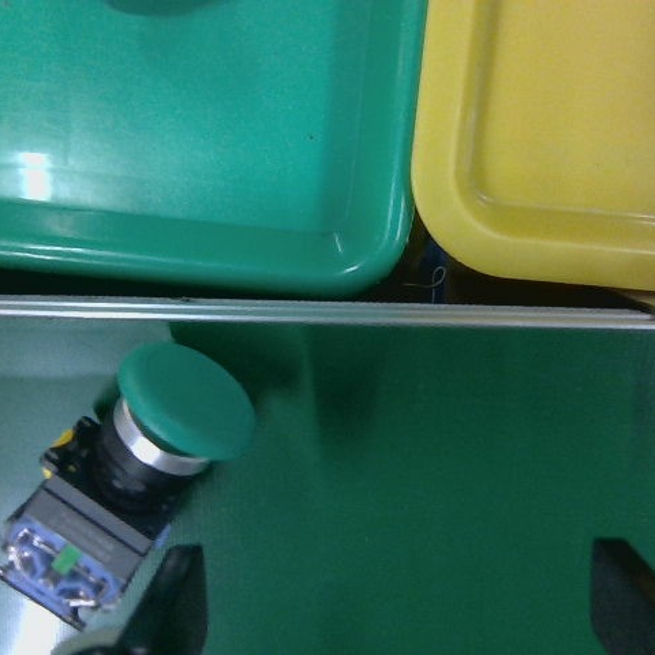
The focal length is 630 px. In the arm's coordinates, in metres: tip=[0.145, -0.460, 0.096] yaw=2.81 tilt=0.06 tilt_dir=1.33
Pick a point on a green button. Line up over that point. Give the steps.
Green button: pixel (141, 466)
Where the gripper would land: (384, 496)
Offset right in the image ≈ -0.065 m
Offset up in the image ≈ 0.022 m
Image right, in the arm's axes = (cos(yaw), sin(yaw)) = (cos(2.81), sin(2.81)) = (-0.946, 0.326)
Image up, in the arm's axes = (-sin(yaw), cos(yaw)) = (-0.326, -0.946)
Move = offset right × image right + offset up × image up = -0.065 × (-0.946, 0.326) + 0.022 × (-0.326, -0.946) = (0.054, -0.042) m
Goal = tip + move = (0.145, -0.460) + (0.054, -0.042) = (0.199, -0.502) m
Distance to move = √(0.054² + (-0.042)²) = 0.068 m
Already lined up (within 0.02 m)? 0.068 ≥ 0.02, so no
